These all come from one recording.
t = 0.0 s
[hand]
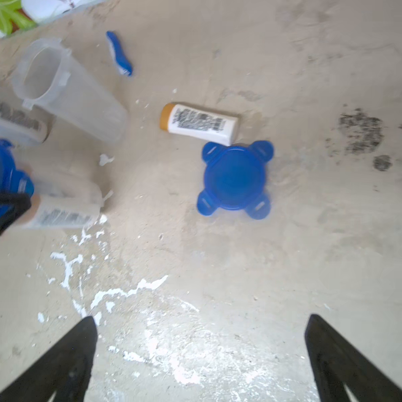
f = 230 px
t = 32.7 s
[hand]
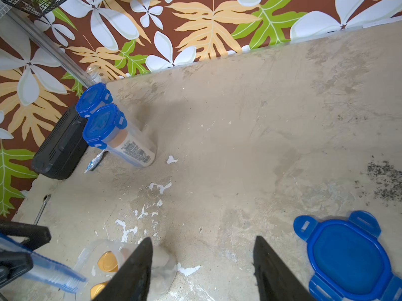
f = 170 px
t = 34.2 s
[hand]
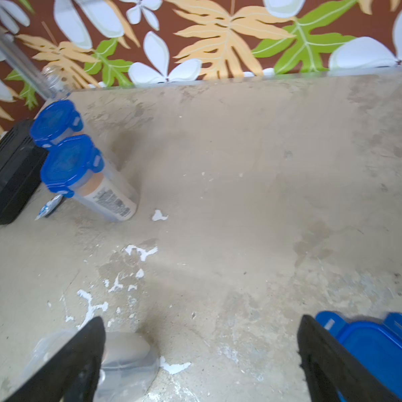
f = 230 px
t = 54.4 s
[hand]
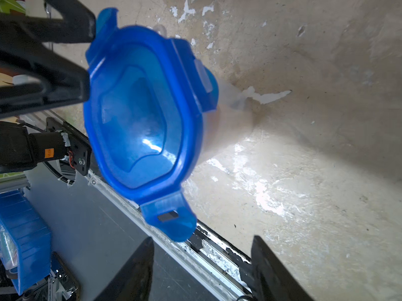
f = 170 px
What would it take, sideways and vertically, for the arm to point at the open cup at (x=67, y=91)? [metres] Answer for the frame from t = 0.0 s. Left 0.162 meters; up 0.076 meters
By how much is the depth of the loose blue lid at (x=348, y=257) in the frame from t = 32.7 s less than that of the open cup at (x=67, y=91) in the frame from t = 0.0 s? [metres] 0.050 meters
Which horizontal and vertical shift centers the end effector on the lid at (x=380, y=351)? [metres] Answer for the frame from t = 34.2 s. Right 0.197 meters; down 0.160 meters
